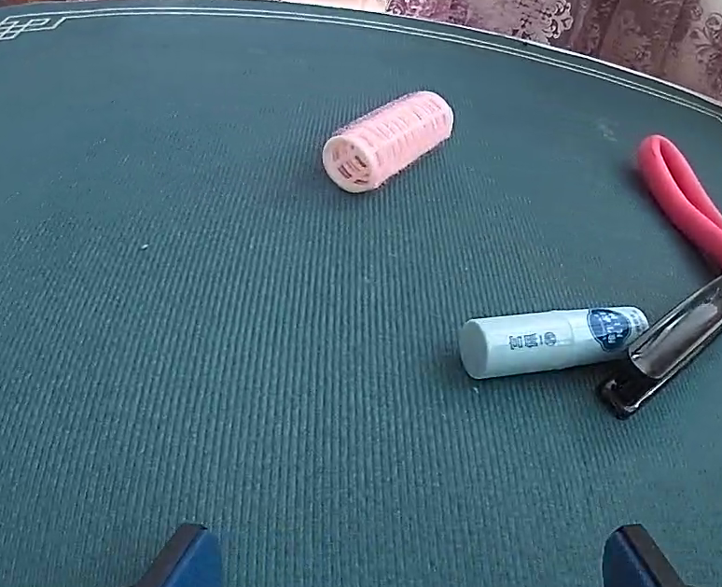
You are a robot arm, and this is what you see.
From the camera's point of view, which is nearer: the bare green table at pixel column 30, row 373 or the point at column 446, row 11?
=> bare green table at pixel column 30, row 373
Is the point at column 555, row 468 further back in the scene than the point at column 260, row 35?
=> no
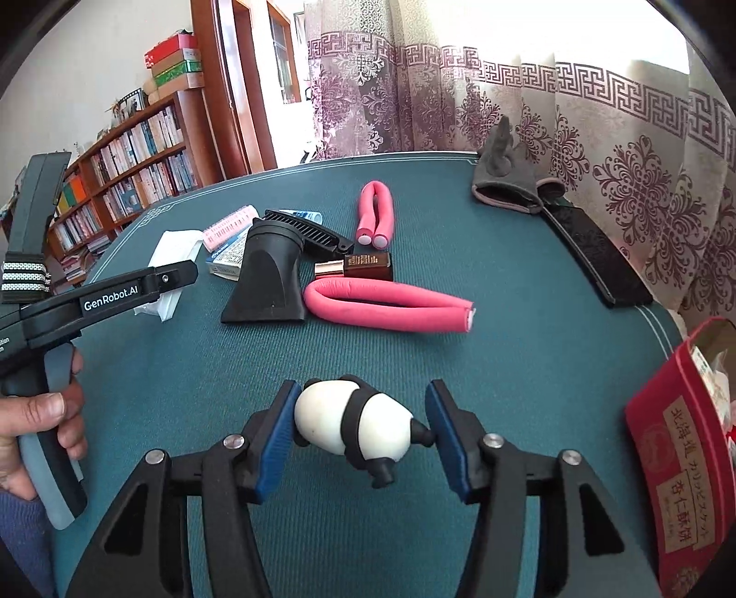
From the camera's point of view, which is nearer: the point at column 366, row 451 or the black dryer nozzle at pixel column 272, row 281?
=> point at column 366, row 451
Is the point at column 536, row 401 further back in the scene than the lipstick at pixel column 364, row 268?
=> no
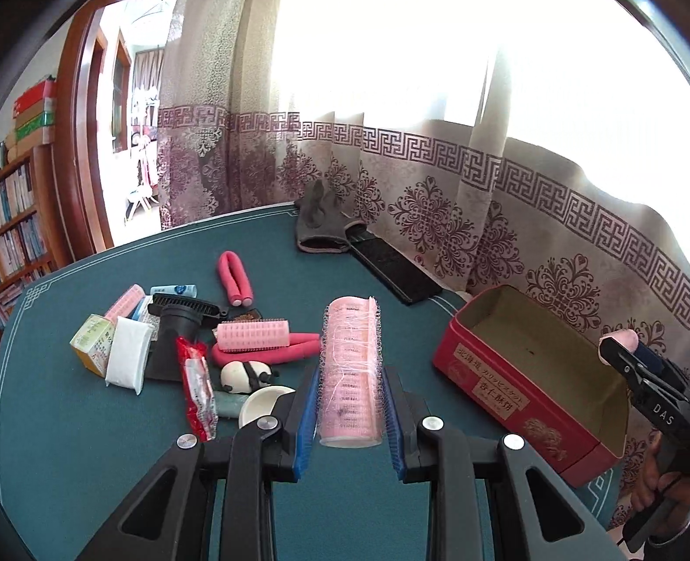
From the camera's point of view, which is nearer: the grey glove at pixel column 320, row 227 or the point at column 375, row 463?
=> point at column 375, row 463
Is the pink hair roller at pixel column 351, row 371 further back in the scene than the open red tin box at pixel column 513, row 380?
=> no
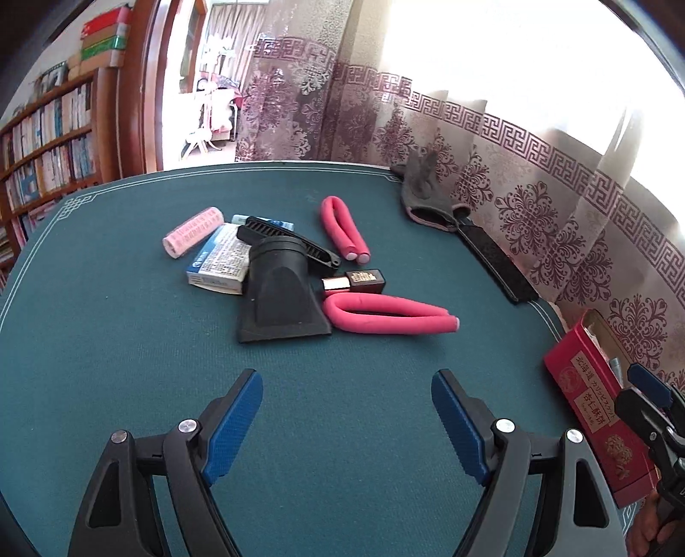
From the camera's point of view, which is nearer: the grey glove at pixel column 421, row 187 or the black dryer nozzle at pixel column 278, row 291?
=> black dryer nozzle
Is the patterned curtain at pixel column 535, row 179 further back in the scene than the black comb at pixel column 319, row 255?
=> yes
